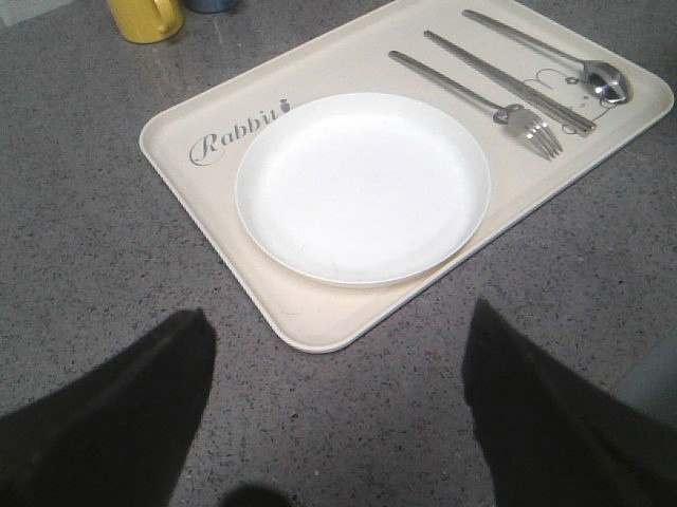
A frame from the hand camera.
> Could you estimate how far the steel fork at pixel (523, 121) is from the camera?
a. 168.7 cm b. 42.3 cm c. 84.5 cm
b
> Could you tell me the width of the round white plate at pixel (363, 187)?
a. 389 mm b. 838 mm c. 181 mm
c
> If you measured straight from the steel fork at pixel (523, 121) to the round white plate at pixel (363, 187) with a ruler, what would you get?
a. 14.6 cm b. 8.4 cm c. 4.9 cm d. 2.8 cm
a
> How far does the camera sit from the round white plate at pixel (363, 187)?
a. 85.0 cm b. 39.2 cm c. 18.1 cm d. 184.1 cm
b
